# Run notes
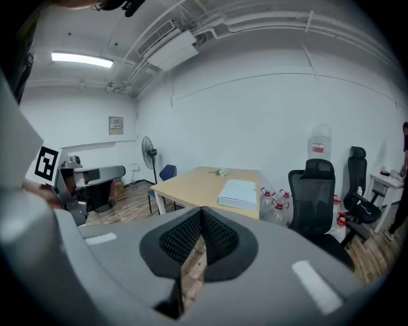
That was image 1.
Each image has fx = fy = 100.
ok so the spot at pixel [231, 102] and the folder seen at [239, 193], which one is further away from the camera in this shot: spot at pixel [231, 102]
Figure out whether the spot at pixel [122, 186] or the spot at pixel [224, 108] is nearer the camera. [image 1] spot at pixel [224, 108]
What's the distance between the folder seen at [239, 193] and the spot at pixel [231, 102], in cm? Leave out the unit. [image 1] 127
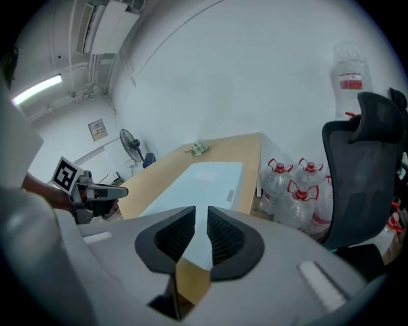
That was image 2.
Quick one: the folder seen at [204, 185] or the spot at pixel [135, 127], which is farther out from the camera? spot at pixel [135, 127]
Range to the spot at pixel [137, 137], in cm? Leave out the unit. 196
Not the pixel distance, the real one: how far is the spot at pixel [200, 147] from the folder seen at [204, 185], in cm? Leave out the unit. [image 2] 48
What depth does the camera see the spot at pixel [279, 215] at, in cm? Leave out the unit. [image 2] 53
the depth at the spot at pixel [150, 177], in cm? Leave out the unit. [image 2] 64
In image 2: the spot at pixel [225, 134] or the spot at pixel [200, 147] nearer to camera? spot at pixel [200, 147]
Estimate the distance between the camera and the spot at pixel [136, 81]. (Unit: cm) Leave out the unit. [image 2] 114
